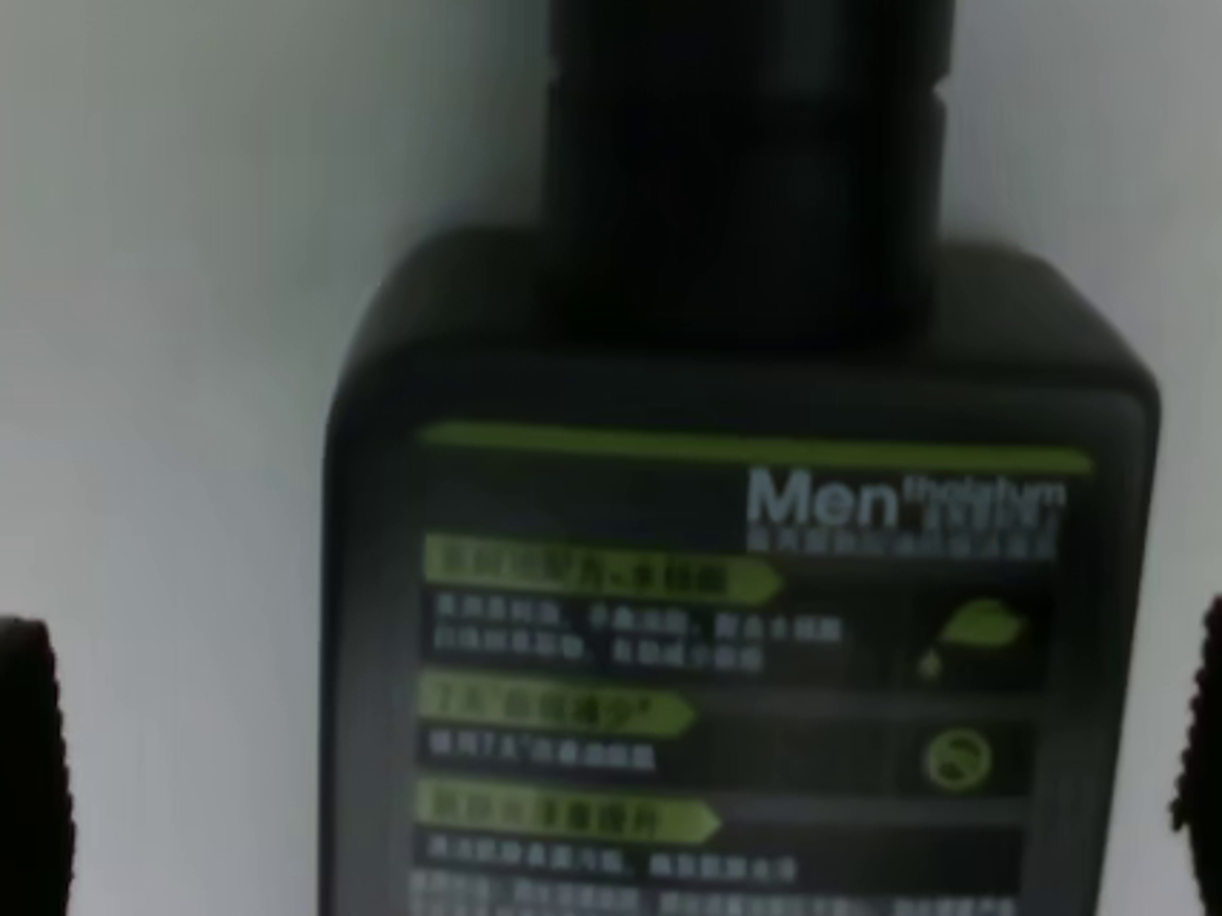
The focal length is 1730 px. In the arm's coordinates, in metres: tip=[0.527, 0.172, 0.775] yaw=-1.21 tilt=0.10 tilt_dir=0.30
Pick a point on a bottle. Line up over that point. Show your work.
Bottle: at (736, 631)
Going straight down, the gripper lands at: (622, 593)
Offset right in the picture: about 0.008 m
Offset up in the picture: about -0.003 m
Picture right, in the arm's axes = (cos(yaw), sin(yaw)) = (cos(-1.21), sin(-1.21)) = (0.353, -0.936)
Picture up, in the arm's axes = (-sin(yaw), cos(yaw)) = (0.936, 0.353)
Move = offset right * picture right + offset up * picture up = 0.008 * (0.353, -0.936) + (-0.003) * (0.936, 0.353) = (0.000, -0.009) m
Goal = tip + move = (0.527, 0.172) + (0.000, -0.009) = (0.527, 0.163) m
Length of the move = sqrt(0.000^2 + (-0.009)^2) = 0.009 m
Lined up before the move (within 0.02 m)? 0.009 < 0.02, so yes
